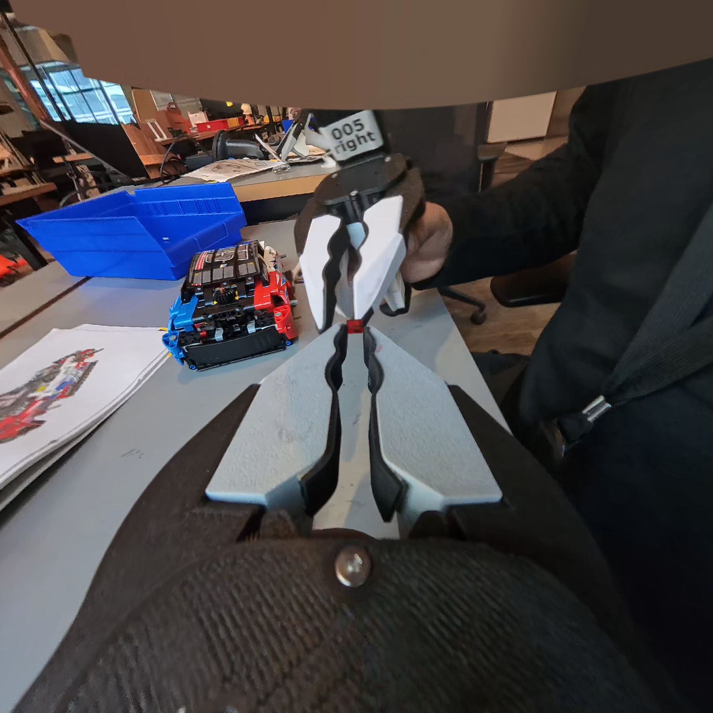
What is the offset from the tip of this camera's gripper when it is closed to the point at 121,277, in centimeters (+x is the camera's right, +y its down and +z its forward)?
(-41.1, -12.4, 37.2)

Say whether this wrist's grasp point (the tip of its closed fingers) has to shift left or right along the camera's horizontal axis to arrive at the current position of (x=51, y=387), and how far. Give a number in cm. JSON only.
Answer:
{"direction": "left", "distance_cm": 30.5}

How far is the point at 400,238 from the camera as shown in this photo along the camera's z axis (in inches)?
6.89

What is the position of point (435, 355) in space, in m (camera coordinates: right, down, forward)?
(0.072, -0.001, 0.275)

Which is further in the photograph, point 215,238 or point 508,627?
point 215,238

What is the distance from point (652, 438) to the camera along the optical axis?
141mm

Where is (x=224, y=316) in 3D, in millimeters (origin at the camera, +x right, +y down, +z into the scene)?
(-125, -37, 282)

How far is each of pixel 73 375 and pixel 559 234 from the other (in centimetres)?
53.8

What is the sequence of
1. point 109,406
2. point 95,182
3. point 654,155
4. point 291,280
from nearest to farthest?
point 654,155
point 109,406
point 291,280
point 95,182

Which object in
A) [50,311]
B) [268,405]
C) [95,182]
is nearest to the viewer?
[268,405]

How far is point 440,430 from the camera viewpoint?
7.9 centimetres

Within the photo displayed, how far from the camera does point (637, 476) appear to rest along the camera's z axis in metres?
0.144

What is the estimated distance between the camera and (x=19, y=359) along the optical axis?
0.348 m

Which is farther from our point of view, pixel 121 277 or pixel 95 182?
pixel 95 182

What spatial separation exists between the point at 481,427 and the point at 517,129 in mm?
6603

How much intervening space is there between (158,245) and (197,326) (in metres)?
0.225

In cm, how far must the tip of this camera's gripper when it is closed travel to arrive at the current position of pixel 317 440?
8.4

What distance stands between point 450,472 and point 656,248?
18.0 centimetres

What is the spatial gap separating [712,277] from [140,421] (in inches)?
14.30

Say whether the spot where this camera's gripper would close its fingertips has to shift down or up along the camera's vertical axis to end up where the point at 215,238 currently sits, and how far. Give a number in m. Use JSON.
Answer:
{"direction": "up", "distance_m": 0.194}

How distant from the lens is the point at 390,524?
16.9cm

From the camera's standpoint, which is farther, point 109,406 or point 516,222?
point 516,222

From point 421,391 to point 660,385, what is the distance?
0.412 feet

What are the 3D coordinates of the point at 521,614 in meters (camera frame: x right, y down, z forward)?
(0.025, 0.038, 0.045)

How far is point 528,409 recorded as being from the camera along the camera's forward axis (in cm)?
22.3

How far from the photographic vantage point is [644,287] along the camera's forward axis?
161 mm

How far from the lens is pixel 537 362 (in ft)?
0.778
